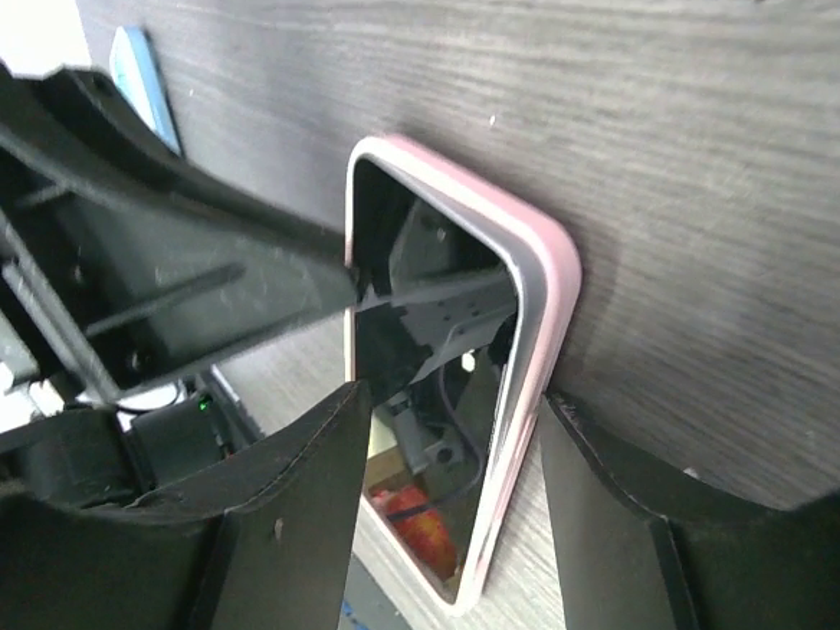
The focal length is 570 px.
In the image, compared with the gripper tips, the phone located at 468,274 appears higher.
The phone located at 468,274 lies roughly 1.3 in from the fingertips.
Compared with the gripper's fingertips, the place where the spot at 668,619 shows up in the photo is lower.
